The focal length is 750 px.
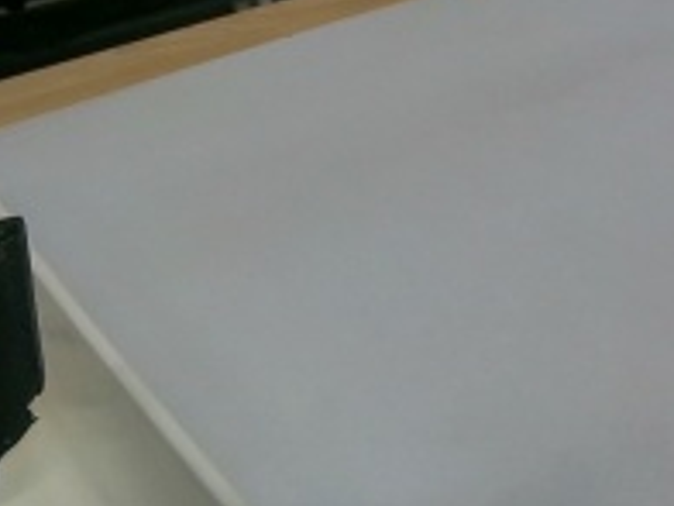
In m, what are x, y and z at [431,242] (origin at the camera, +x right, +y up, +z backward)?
(0.039, 0.005, -0.314)

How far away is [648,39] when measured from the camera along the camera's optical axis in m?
0.461

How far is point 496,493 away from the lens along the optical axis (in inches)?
8.81

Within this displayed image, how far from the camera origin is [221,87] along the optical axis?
1.380ft

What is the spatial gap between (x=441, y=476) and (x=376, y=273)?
93mm

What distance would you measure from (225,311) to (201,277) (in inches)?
0.89

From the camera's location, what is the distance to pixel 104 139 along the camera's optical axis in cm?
37.9

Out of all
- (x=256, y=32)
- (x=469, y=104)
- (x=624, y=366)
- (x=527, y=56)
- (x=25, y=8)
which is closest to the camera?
(x=624, y=366)

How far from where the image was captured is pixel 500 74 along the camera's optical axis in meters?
0.429

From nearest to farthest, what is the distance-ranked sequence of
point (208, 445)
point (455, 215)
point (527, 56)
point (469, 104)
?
point (208, 445) < point (455, 215) < point (469, 104) < point (527, 56)

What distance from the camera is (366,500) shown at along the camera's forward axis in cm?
22.3

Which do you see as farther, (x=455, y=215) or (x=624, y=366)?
(x=455, y=215)

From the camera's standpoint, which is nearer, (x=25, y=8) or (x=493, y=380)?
(x=493, y=380)

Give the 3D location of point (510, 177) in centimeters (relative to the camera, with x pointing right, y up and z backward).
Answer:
(8.1, 3.6, -35.0)

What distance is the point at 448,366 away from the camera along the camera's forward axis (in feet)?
0.857

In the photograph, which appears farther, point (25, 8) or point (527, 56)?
point (25, 8)

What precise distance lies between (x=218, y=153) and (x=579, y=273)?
180 millimetres

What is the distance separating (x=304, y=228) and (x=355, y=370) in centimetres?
8.2

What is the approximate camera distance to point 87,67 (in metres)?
0.491

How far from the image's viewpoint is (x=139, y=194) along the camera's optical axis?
34.1 centimetres

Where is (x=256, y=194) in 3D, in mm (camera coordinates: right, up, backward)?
(-37, 27, -340)

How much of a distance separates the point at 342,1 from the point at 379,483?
1.421 feet

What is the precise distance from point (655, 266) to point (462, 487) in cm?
13.3
